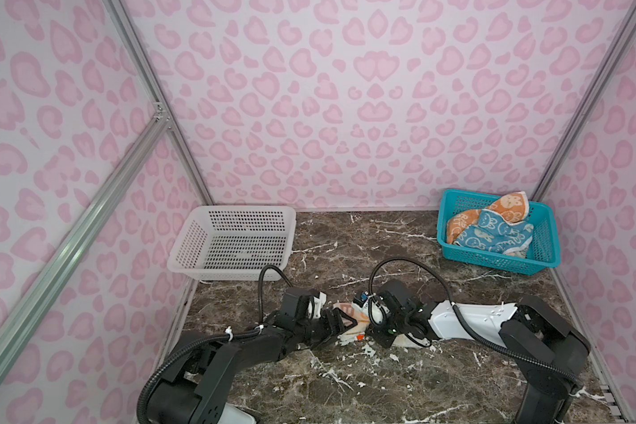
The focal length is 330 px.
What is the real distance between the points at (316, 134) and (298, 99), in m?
0.12
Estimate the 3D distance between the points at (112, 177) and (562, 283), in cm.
129.3
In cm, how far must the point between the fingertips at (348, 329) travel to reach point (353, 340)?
4.1
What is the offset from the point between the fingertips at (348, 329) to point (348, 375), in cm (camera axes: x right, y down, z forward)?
0.2, 10.8, -3.8
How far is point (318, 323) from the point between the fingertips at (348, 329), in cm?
11.5
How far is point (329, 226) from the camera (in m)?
1.19
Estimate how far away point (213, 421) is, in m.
0.47
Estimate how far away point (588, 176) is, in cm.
98.7
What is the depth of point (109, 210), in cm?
71.4
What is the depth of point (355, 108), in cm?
97.8
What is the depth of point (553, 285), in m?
1.03
